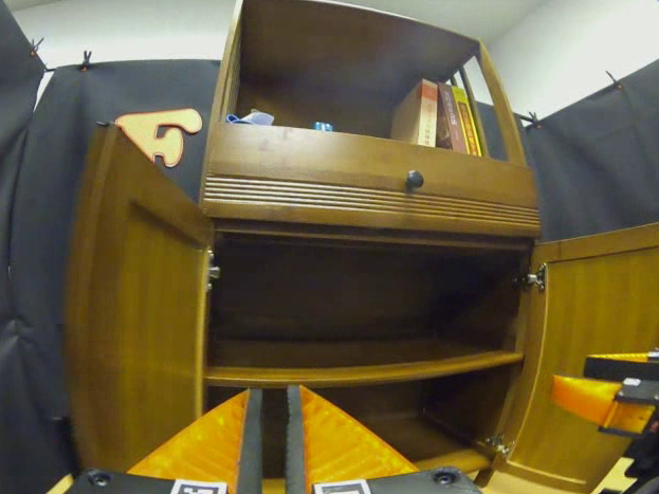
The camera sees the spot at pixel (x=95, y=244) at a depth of 134 millimeters.
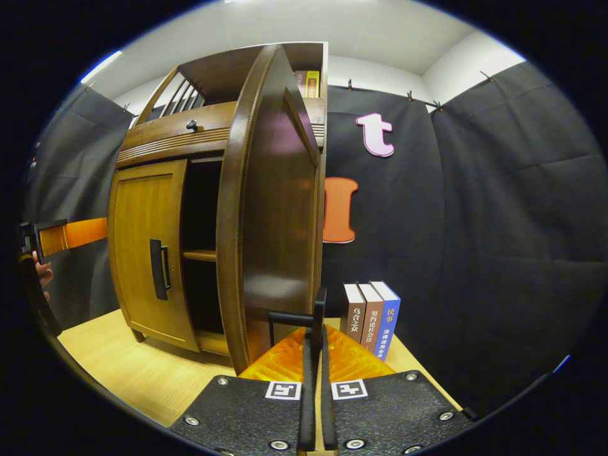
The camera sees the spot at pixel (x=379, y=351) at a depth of 401 millimeters.
